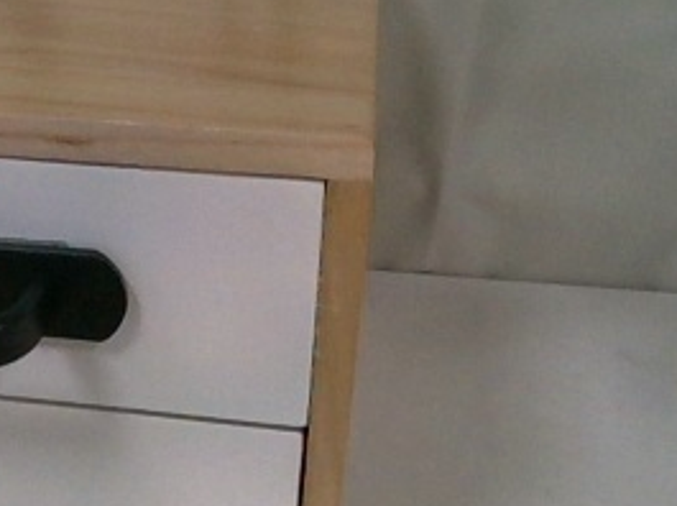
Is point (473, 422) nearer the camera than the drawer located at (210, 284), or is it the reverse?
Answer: drawer located at (210, 284)
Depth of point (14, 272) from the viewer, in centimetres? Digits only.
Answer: 27.0
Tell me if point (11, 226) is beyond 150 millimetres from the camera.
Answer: yes
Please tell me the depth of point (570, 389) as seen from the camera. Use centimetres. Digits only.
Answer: 53.7
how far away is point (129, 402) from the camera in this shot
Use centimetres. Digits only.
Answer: 29.7
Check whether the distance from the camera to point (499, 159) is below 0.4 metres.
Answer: no
